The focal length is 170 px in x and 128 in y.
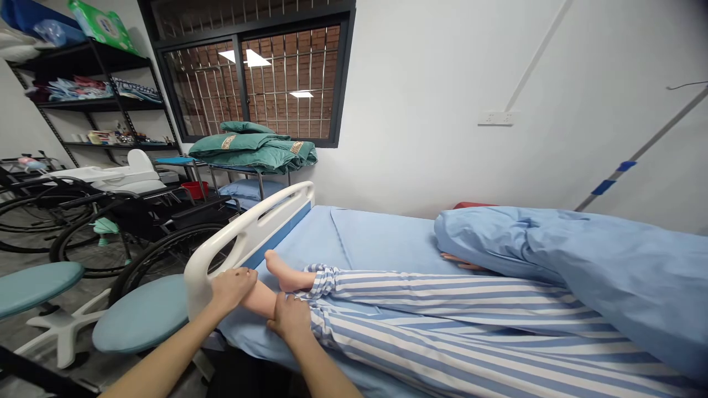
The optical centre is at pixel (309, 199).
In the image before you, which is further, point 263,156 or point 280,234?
point 263,156

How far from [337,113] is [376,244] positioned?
49.56 inches

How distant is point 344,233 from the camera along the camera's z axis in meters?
0.841

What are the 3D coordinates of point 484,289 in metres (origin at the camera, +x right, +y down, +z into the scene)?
(0.461, 0.316, 0.452)

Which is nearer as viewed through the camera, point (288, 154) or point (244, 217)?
point (244, 217)

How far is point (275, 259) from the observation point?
49.4 centimetres

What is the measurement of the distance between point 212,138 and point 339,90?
3.379 feet

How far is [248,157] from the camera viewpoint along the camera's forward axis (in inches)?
45.98

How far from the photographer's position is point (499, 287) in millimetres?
455

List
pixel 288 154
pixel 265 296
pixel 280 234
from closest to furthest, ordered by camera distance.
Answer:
pixel 265 296 → pixel 280 234 → pixel 288 154

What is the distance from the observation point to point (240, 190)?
158.8cm

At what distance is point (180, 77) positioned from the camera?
5.578 ft

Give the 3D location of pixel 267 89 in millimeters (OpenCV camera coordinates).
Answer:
(-539, -1813, 2160)

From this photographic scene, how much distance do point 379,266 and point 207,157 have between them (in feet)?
5.207

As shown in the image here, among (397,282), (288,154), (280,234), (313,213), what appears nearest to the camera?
(397,282)

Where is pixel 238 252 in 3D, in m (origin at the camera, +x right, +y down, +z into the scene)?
(-0.214, 0.214, 0.511)

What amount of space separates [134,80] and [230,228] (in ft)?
7.597

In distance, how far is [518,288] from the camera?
0.457m

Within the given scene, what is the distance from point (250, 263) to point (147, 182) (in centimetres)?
131.7

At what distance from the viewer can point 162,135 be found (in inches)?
81.20

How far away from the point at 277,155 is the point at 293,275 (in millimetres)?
936

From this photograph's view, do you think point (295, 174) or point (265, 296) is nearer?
point (265, 296)

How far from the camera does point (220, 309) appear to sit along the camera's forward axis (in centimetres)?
32.0
